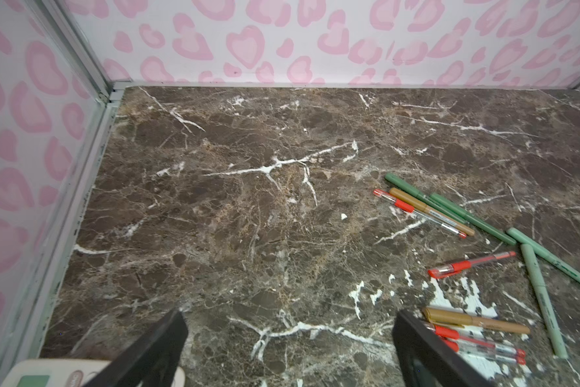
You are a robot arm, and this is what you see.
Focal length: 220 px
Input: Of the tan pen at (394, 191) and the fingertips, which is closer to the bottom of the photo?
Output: The fingertips are closer to the bottom edge than the tan pen at (394, 191).
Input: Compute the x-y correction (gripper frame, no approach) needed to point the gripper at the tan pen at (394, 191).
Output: It's 17.3 cm right and 6.8 cm down.
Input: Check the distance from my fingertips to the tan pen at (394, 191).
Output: I'd put it at 32.0 cm.
